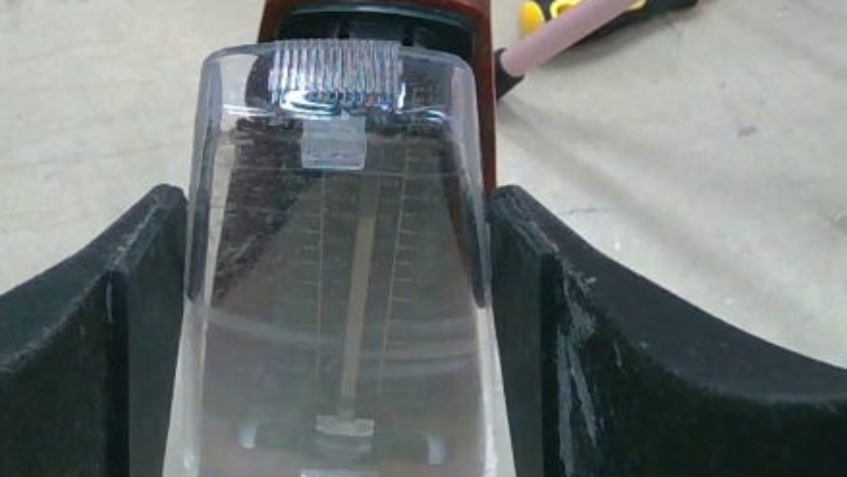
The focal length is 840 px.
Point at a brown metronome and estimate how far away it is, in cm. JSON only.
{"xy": [336, 391], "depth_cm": 11.2}
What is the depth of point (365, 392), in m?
0.112
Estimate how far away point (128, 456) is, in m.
0.101
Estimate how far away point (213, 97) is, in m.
0.118
